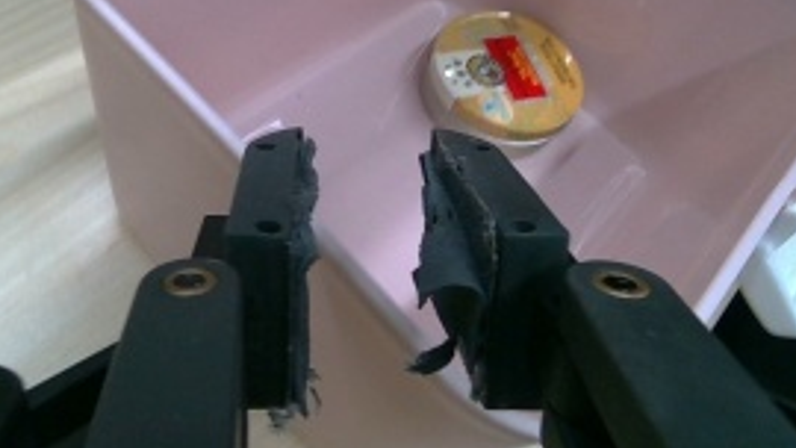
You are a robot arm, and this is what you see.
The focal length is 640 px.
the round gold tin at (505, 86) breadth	7 centimetres
